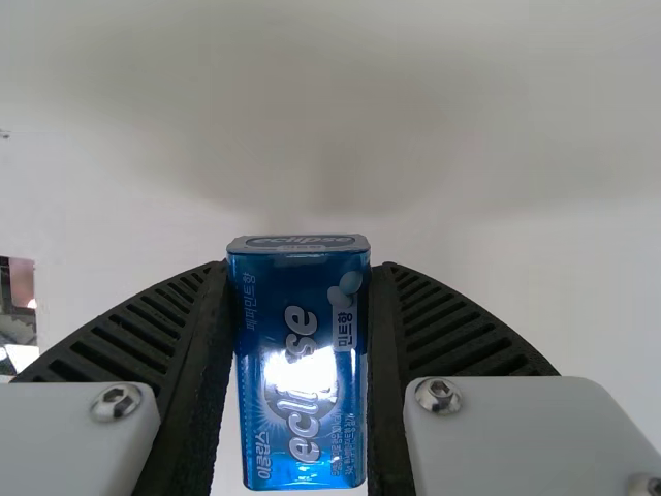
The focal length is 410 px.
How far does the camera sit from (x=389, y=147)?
171mm

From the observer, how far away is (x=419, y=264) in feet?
0.586

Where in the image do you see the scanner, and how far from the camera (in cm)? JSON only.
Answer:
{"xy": [18, 309], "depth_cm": 19.1}

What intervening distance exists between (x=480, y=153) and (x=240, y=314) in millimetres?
120

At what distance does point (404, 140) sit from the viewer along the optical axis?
0.170 meters

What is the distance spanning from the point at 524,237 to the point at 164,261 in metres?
0.160

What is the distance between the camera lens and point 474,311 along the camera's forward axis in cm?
9.1

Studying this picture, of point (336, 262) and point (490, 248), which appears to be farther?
point (490, 248)

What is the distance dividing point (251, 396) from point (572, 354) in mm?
149

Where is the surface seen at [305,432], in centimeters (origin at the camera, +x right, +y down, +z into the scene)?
(-0.7, 5.2, 11.3)

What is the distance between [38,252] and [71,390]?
15.8 centimetres

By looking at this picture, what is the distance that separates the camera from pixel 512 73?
16.3 centimetres

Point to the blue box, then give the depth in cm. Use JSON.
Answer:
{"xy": [300, 372], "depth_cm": 11.1}

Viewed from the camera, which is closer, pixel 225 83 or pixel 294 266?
pixel 294 266

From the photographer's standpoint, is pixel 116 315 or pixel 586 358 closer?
pixel 116 315

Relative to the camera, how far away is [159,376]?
0.241 ft

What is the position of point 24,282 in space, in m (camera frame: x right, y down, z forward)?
(-0.145, 0.017, 0.189)

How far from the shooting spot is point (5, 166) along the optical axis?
0.180 metres

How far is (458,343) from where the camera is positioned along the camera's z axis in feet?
0.272
